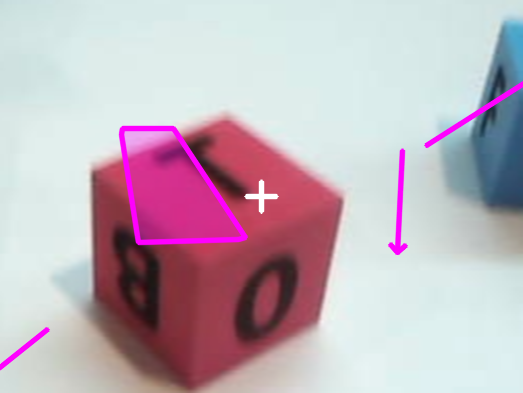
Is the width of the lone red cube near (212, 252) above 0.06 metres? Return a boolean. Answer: True
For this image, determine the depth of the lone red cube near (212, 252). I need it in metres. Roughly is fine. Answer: Somewhere near 0.24 metres.
